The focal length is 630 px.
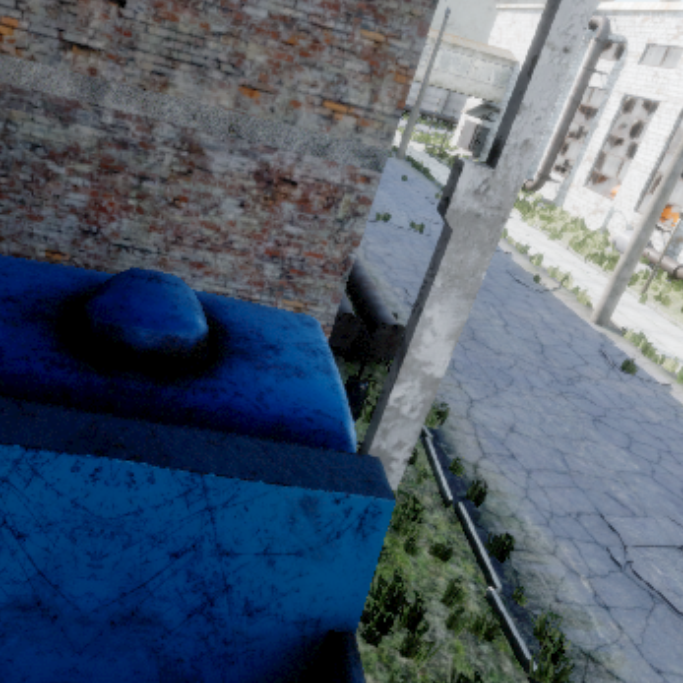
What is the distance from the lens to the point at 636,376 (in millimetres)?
17014

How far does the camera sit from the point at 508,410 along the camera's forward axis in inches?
519

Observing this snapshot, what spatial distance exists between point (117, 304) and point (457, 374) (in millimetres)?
10932

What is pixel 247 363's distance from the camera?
4.08m

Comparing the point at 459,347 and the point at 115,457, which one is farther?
the point at 459,347

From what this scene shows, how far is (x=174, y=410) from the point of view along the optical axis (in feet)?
11.6

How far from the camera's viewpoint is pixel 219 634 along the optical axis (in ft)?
11.1

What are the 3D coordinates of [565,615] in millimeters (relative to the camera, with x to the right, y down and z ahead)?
(2723, 3340, 8716)

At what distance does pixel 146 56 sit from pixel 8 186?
229 cm

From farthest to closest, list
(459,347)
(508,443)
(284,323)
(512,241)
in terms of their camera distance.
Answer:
(512,241), (459,347), (508,443), (284,323)

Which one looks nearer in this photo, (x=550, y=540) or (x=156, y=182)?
(x=156, y=182)

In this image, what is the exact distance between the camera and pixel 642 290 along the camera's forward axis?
24.5 metres

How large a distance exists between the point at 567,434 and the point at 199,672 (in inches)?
429

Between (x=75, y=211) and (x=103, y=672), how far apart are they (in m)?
5.57

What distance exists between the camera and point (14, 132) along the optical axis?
6.72 m

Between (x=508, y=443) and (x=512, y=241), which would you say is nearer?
(x=508, y=443)

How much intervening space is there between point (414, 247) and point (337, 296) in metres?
13.8

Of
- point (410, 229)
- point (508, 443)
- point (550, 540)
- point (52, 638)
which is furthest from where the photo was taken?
point (410, 229)

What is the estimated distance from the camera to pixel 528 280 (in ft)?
72.8

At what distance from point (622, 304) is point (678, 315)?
2.26 meters

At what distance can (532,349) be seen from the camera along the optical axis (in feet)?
54.3

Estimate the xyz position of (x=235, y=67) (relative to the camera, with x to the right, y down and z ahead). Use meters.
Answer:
(-1.23, -3.17, 6.86)

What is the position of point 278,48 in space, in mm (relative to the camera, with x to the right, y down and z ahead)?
(-732, -3377, 6851)
